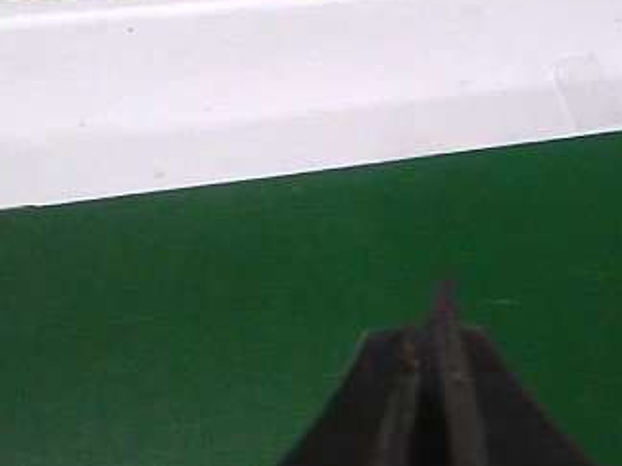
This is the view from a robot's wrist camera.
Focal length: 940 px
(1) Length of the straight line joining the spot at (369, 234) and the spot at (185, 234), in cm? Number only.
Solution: 7.1
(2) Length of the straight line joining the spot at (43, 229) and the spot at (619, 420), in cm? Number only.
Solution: 22.4
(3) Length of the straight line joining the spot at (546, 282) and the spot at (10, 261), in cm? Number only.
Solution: 20.0
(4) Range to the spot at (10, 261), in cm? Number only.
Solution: 36.1
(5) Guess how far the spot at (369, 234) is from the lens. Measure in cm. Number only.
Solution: 37.0
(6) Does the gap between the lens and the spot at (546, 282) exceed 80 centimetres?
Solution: no
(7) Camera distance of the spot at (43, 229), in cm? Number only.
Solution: 36.7
